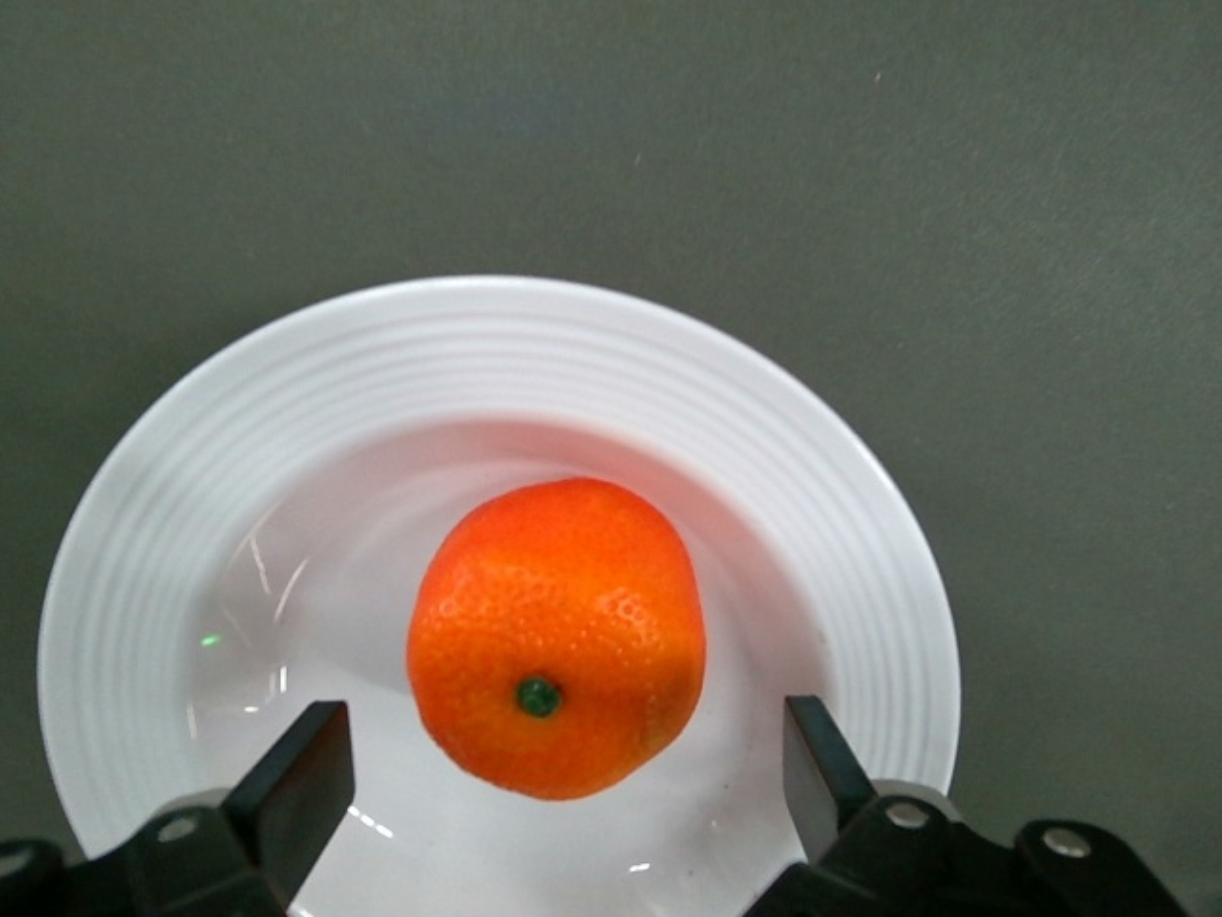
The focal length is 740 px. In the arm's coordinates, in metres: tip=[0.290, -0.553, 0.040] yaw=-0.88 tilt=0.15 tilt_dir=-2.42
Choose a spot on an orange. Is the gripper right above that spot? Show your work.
Orange: at (558, 625)
Where the gripper would land: (570, 746)
Offset right in the image ≈ -0.001 m
Offset up in the image ≈ 0.035 m
Image right, in the arm's axes = (cos(yaw), sin(yaw)) = (cos(-0.88), sin(-0.88)) = (0.637, -0.771)
Image up, in the arm's axes = (-sin(yaw), cos(yaw)) = (0.771, 0.637)
Move = offset right × image right + offset up × image up = -0.001 × (0.637, -0.771) + 0.035 × (0.771, 0.637) = (0.026, 0.023) m
Target = tip + move = (0.290, -0.553) + (0.026, 0.023) = (0.316, -0.530) m
Distance to move = √(0.026² + 0.023²) = 0.035 m
Lined up (within 0.02 m)? 0.035 ≥ 0.02, so no
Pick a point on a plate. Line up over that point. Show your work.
Plate: at (249, 545)
Where the gripper would land: (570, 746)
Offset right in the image ≈ -0.078 m
Offset up in the image ≈ 0.040 m
Image right, in the arm's axes = (cos(yaw), sin(yaw)) = (cos(-0.88), sin(-0.88)) = (0.637, -0.771)
Image up, in the arm's axes = (-sin(yaw), cos(yaw)) = (0.771, 0.637)
Move = offset right × image right + offset up × image up = -0.078 × (0.637, -0.771) + 0.040 × (0.771, 0.637) = (-0.019, 0.086) m
Target = tip + move = (0.290, -0.553) + (-0.019, 0.086) = (0.271, -0.467) m
Distance to move = √((-0.019)² + 0.086²) = 0.088 m
Lined up before the move (within 0.02 m)? 0.088 ≥ 0.02, so no
